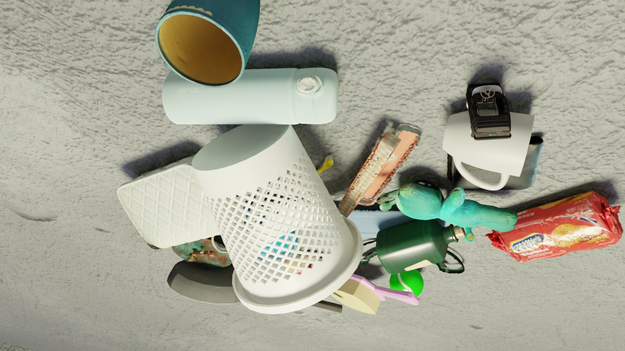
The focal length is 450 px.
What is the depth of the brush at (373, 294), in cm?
87.1
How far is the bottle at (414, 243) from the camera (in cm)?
69.6
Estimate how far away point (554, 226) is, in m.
0.609
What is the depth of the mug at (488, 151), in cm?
53.7
